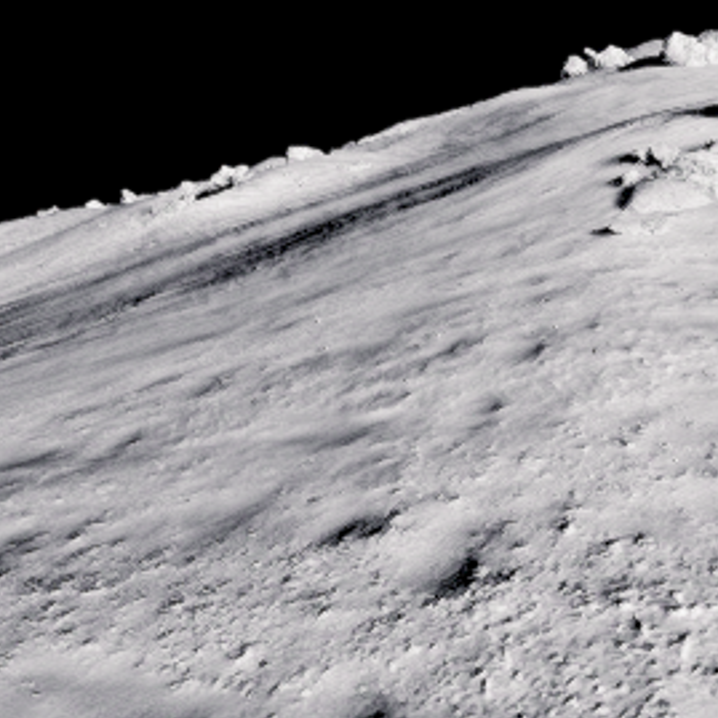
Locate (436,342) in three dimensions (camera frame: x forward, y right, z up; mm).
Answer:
(10277, 931, 160)

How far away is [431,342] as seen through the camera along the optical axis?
33.9 ft

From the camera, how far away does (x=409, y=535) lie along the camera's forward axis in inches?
240

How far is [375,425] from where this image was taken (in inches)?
327

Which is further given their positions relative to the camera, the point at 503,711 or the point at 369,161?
the point at 369,161

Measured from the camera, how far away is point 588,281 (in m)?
11.2

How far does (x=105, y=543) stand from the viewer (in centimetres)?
704

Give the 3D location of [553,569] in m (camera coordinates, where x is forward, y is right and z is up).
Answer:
(5.38, 1.25, -1.37)

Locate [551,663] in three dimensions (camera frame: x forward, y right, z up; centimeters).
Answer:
(458, 106, -169)

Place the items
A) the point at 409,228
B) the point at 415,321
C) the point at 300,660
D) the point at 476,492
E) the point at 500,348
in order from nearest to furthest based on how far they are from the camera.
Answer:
the point at 300,660
the point at 476,492
the point at 500,348
the point at 415,321
the point at 409,228

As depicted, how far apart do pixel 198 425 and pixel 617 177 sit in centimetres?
1085

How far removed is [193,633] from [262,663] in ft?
2.15

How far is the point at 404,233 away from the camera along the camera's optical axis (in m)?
17.9

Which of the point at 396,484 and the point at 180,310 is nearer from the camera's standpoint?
the point at 396,484

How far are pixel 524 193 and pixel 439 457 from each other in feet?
38.8

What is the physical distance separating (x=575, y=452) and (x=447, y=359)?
302 cm

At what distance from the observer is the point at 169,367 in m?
12.1

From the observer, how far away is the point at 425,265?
14.3 meters

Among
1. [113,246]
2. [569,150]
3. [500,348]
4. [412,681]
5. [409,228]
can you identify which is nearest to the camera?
[412,681]

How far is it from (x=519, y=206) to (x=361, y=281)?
4.31m

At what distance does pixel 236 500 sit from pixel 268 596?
1725 mm

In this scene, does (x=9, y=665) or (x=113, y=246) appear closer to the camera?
(x=9, y=665)

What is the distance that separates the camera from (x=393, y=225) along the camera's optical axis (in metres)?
19.4
